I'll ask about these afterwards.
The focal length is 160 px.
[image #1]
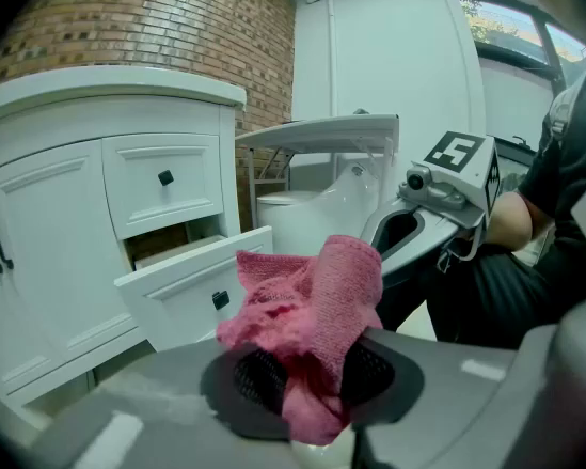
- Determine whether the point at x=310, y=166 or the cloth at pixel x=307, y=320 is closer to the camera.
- The cloth at pixel x=307, y=320.
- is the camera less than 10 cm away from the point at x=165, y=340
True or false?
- False.
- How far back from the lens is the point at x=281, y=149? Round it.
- 93 cm.
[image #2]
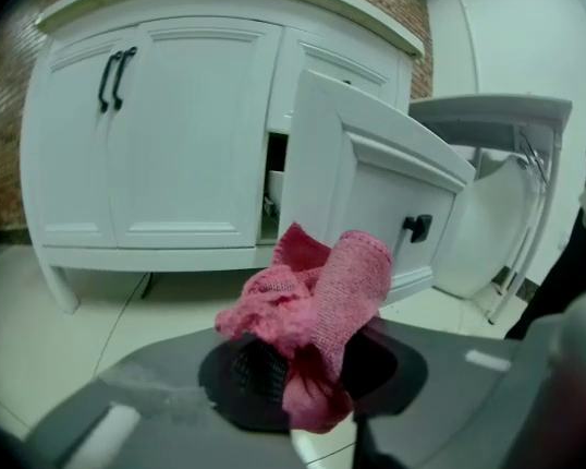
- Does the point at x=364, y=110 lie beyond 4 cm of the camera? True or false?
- True.
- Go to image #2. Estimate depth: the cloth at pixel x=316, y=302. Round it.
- 7 cm.
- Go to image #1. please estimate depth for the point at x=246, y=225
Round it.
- 115 cm.
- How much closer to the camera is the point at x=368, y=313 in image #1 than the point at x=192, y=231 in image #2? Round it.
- 21 cm.
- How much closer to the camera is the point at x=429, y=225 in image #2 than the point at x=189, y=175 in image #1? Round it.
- 24 cm.
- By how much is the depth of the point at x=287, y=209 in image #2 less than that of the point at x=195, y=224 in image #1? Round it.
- 55 cm.
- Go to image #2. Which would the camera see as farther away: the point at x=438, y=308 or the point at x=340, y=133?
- The point at x=438, y=308.
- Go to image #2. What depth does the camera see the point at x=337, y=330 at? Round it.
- 6 cm.
